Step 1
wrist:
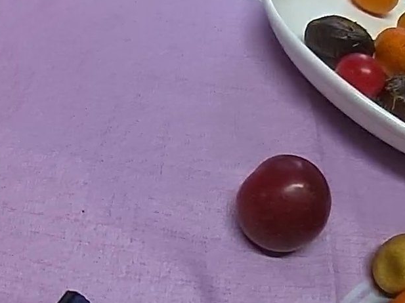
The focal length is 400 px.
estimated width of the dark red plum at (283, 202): 4.0 cm
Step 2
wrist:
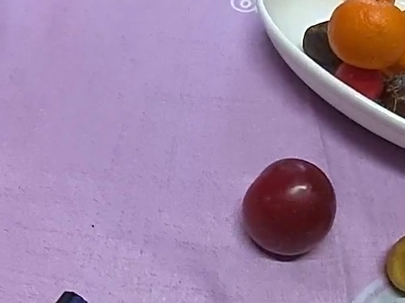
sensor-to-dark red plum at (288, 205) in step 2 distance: 15.1 cm
